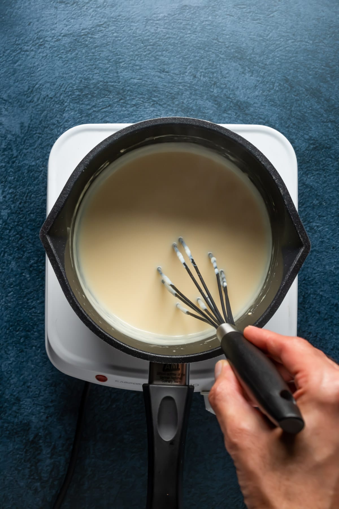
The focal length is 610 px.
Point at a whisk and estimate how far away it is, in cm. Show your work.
Position in the image: (238, 346)
Opposite edges: (174, 244), (297, 432)
Size in pixels = sqrt((297 - 174)^2 + (432 - 244)^2) = 225 px
Real size: about 16.5 cm
Depth = focal length * real size / size in pixels = 610 * 16.5 / 225 = 44.7 cm
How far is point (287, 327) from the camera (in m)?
0.614
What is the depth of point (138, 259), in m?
0.632
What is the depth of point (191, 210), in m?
0.636
